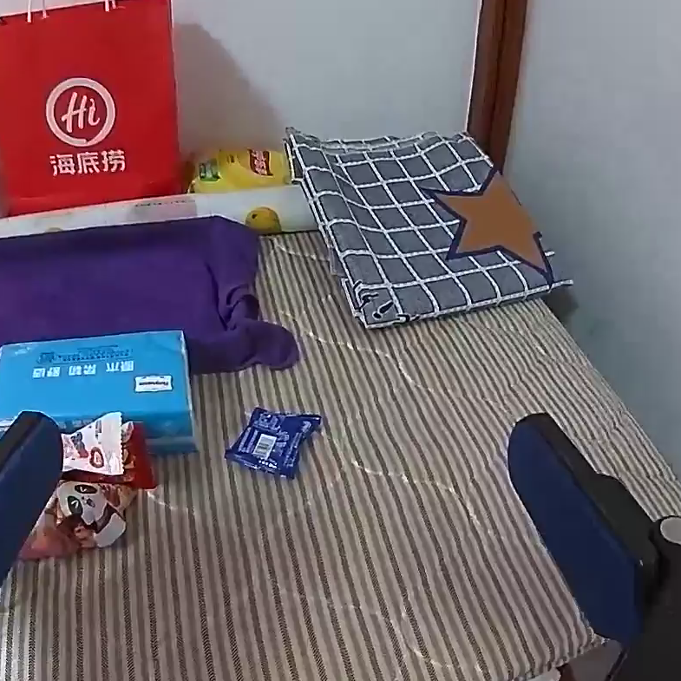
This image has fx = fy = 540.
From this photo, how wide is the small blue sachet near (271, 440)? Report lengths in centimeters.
4.7 centimeters
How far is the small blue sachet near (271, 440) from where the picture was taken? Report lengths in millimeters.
378 millimeters
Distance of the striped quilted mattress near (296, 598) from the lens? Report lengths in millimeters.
286 millimeters
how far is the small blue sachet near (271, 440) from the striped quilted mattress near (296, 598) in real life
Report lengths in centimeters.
12.2 centimeters
